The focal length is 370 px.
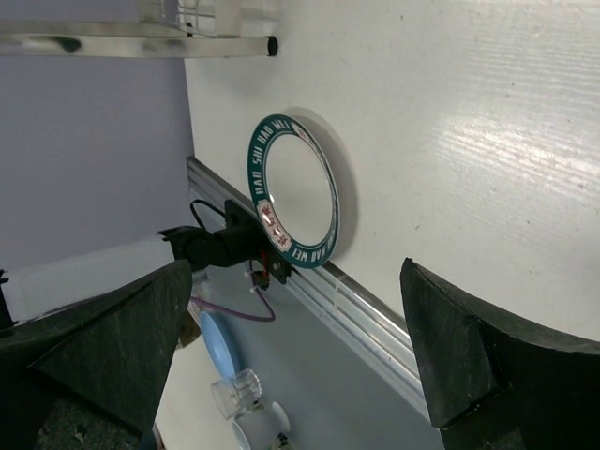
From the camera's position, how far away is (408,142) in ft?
1.075

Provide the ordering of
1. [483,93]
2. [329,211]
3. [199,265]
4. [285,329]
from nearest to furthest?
[483,93] < [329,211] < [199,265] < [285,329]

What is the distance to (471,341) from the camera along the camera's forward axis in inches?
3.30

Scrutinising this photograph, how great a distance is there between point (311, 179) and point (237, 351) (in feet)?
2.014

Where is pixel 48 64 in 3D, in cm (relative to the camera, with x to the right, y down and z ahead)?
(-42.4, -26.0, 59.4)

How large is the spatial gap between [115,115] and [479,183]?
65.5 cm

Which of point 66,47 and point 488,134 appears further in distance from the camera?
point 66,47

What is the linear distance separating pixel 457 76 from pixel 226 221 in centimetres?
51.1

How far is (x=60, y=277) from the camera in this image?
0.451 meters

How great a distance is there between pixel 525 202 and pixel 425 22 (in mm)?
156

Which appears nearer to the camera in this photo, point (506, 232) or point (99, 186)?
point (506, 232)

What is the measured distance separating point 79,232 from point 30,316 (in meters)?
0.342

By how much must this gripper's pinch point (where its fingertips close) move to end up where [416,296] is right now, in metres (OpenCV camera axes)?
(0.043, 0.007, -0.022)

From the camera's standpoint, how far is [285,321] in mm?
639

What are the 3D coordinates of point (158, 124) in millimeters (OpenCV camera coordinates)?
(-298, -199, 733)

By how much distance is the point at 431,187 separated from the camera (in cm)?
32.0

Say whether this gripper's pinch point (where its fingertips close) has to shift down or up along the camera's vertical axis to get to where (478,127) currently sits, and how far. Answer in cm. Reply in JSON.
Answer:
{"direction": "up", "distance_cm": 9.0}

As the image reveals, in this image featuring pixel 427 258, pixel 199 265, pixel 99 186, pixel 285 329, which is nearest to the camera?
pixel 427 258

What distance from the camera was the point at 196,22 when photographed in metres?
0.582

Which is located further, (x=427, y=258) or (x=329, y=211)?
(x=329, y=211)

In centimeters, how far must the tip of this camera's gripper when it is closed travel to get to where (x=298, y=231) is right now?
35.8

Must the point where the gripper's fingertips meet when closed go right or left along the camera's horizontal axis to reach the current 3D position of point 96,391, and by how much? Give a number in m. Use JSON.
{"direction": "left", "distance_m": 0.044}

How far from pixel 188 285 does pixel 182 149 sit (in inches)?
27.41

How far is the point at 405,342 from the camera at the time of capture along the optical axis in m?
0.400

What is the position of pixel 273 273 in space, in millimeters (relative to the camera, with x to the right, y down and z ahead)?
(-56, 81, 600)

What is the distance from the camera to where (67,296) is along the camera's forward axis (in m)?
0.457

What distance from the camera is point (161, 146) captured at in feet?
2.482
